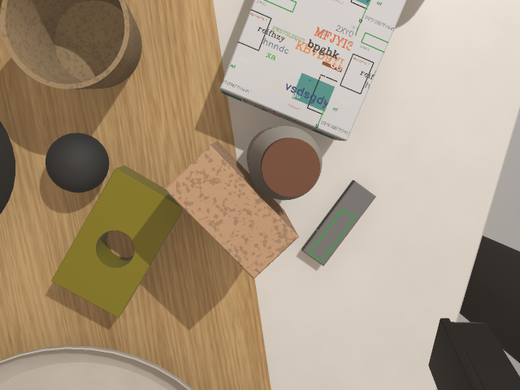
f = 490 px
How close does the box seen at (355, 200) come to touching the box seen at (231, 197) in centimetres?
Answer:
approx. 2.8 cm
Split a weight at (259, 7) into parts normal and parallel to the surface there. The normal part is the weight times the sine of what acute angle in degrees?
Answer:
approx. 90°
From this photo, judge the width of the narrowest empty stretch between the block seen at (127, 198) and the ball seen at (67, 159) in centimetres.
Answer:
approx. 0.4 cm
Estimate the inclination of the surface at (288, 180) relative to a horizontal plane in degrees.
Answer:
approx. 0°
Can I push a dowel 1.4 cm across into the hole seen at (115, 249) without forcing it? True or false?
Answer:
true
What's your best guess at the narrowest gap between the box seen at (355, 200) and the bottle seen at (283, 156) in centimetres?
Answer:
approx. 3.4 cm
